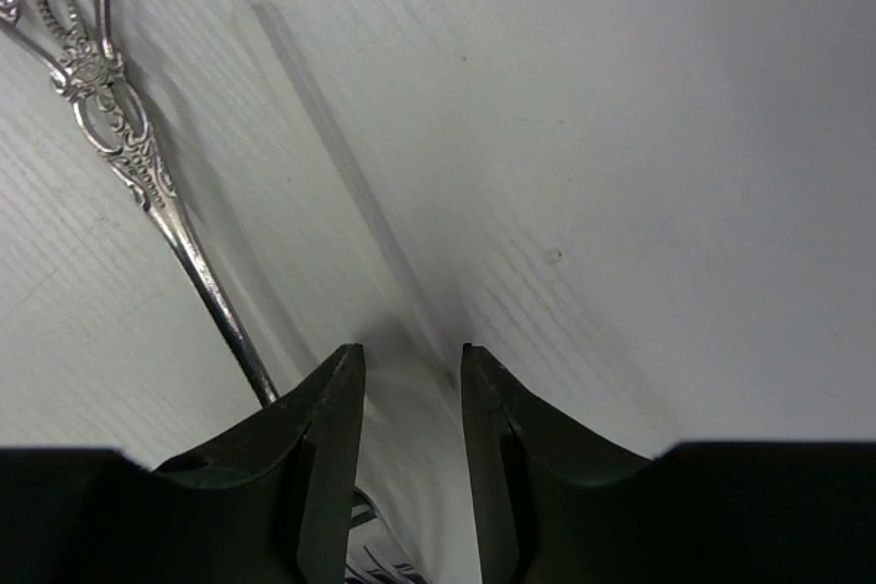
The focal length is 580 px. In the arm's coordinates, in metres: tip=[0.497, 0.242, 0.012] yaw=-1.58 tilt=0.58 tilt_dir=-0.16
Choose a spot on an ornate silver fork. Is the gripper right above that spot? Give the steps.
Ornate silver fork: at (88, 67)
Where the gripper would land: (409, 352)
Error right in the image ~ -0.070 m
Error up in the image ~ 0.071 m
Image right, in the arm's axes = (cos(yaw), sin(yaw)) = (cos(-1.58), sin(-1.58)) = (-0.009, -1.000)
Image up, in the arm's axes = (-sin(yaw), cos(yaw)) = (1.000, -0.009)
Move = error right * image right + error up * image up = -0.070 * (-0.009, -1.000) + 0.071 * (1.000, -0.009) = (0.072, 0.069) m
New position = tip + move = (0.497, 0.242) + (0.072, 0.069) = (0.569, 0.311) m
Distance to move = sqrt(0.072**2 + 0.069**2) = 0.100 m
Lined up (within 0.02 m)? 0.100 >= 0.02, so no
